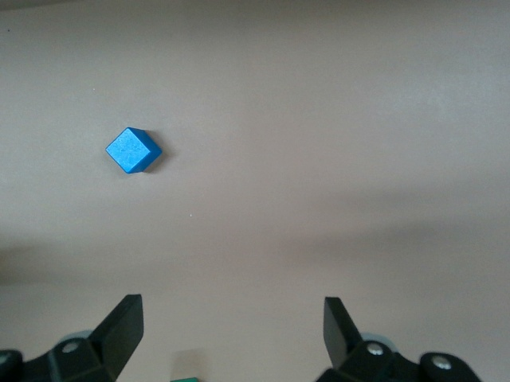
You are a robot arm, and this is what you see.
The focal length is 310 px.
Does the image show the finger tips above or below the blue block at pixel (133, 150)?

below

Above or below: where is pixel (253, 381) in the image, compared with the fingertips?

below

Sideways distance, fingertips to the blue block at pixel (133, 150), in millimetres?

left: 162 millimetres

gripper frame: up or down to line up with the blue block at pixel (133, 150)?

up

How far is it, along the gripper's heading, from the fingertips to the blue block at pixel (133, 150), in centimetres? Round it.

29 centimetres

